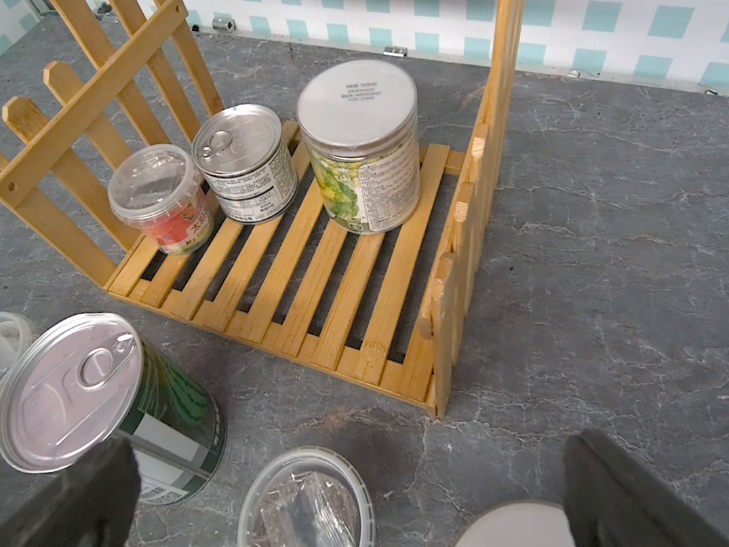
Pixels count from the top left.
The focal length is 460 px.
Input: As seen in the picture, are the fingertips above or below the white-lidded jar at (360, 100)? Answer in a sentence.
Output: In the picture, the fingertips are below the white-lidded jar at (360, 100).
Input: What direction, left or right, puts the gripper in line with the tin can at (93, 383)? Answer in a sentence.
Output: To reach the tin can at (93, 383), the hand has to go left.
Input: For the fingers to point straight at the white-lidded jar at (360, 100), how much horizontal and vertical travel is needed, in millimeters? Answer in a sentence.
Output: The in-plane displacement between the gripper axis and the white-lidded jar at (360, 100) amounts to 6 mm to the right and 11 mm up.
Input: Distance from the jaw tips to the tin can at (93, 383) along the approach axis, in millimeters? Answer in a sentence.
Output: Projected onto the approach axis, the distance from the fingertips to the tin can at (93, 383) comes to 109 mm.
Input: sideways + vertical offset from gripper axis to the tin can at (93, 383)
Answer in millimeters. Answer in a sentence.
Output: Aligning the claw with the tin can at (93, 383) in the end effector's frame takes 132 mm to the left and 89 mm down.
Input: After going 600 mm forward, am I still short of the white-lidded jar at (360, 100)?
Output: Nope
